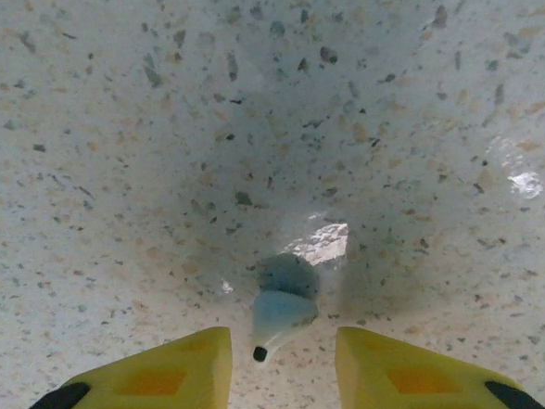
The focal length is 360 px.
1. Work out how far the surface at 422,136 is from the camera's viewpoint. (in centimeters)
7.0 cm.
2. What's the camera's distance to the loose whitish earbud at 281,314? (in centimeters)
8.9 cm.
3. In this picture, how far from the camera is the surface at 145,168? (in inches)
3.3 in.
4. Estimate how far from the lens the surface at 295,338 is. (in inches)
4.1 in.
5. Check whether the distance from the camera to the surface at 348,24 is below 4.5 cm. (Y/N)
N.
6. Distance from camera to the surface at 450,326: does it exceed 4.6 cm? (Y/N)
Y.
